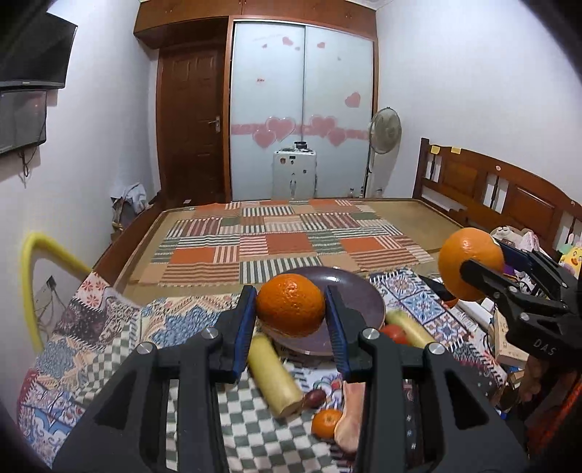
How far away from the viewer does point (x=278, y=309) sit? 0.10 m
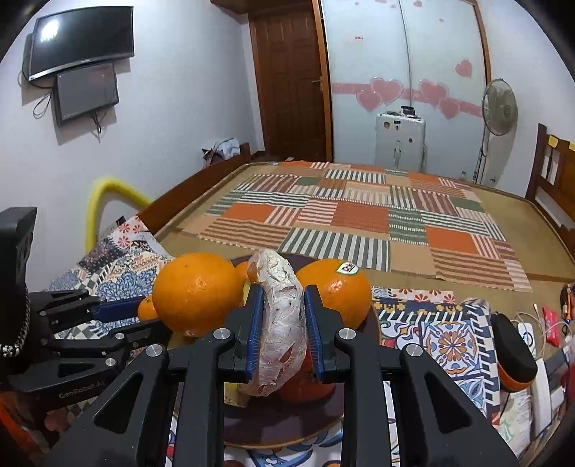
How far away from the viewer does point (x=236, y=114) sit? 2.12 m
